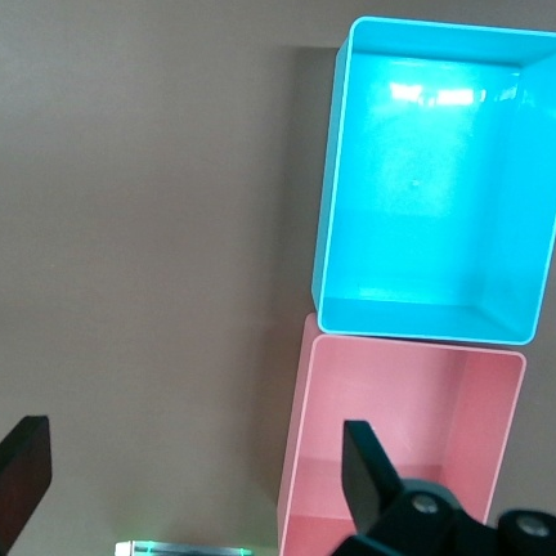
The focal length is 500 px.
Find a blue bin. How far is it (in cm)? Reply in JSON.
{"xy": [454, 119], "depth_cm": 59.0}
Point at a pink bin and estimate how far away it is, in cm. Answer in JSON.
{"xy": [438, 402], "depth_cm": 66.2}
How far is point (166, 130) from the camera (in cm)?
58.6
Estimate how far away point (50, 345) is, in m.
0.640
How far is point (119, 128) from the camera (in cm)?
58.5
